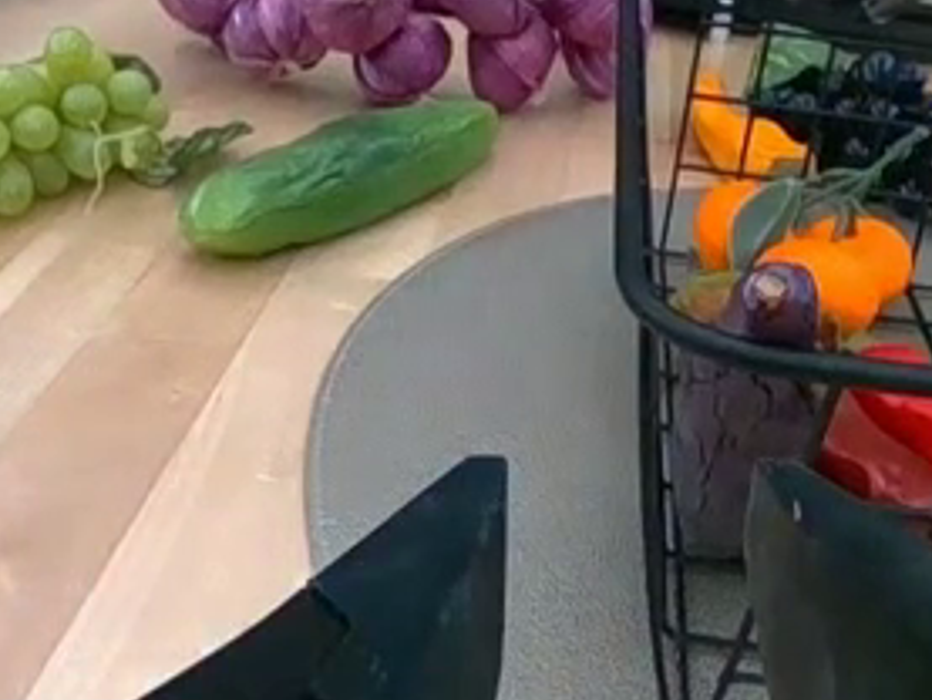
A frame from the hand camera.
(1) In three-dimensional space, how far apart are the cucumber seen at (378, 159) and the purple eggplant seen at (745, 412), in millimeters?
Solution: 220 mm
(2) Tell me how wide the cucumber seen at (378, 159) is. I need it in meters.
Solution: 0.041 m
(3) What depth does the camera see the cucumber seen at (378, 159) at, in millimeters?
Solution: 438 mm
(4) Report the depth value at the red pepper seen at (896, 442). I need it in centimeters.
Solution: 30.6 cm
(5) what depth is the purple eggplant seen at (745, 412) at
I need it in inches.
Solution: 10.7 in
